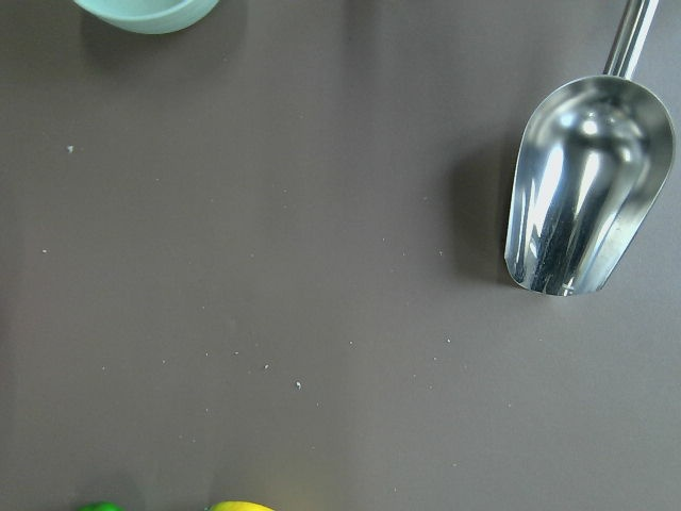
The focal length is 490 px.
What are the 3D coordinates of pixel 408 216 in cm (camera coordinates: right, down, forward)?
(4.9, -2.8, 36.4)

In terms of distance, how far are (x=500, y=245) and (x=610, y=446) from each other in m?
0.16

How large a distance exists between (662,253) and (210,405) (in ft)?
1.13

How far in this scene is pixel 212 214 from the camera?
1.227 feet

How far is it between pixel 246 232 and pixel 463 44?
0.22 meters

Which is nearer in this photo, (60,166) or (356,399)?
(356,399)

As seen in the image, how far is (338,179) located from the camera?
37.0 centimetres

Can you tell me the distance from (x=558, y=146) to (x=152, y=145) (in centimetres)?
29.8

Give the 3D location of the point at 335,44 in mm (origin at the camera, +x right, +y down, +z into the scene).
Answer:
(-5, -162, 380)

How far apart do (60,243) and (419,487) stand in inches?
12.74

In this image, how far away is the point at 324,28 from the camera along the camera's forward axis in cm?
38.2

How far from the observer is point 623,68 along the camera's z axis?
1.042 feet

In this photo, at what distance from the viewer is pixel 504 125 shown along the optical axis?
1.200 ft

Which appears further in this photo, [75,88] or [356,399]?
[75,88]

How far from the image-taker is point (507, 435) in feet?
1.13

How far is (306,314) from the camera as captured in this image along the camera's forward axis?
0.36 m

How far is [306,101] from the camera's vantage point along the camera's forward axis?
377mm

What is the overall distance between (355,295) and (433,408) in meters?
0.10

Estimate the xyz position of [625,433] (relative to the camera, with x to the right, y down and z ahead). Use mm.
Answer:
(196, 125, 340)

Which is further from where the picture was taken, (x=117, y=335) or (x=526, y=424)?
(x=117, y=335)

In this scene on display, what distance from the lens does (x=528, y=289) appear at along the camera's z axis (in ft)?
1.13
